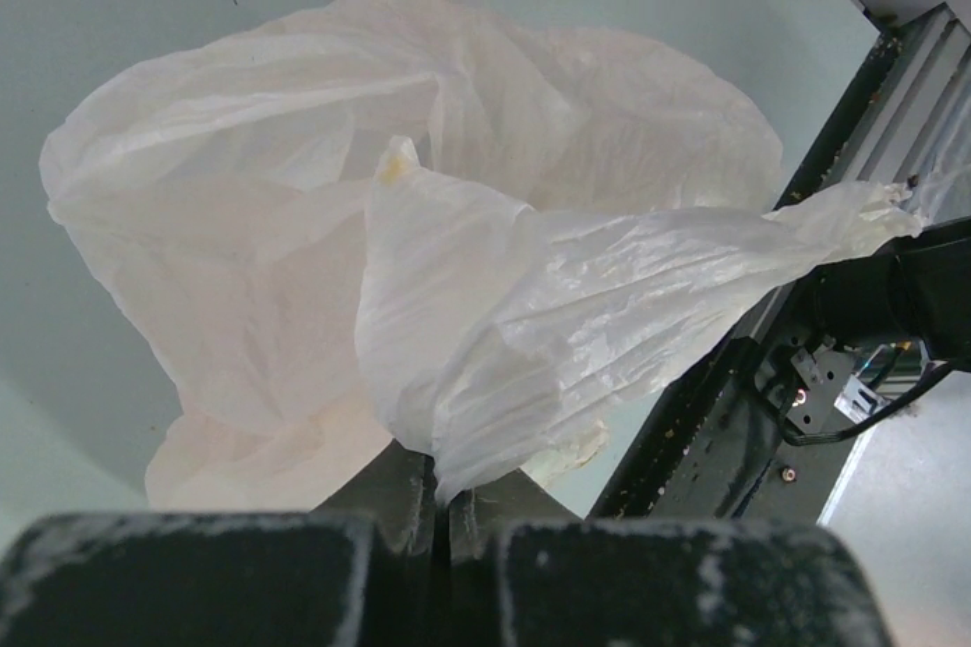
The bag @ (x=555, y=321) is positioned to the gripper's right.
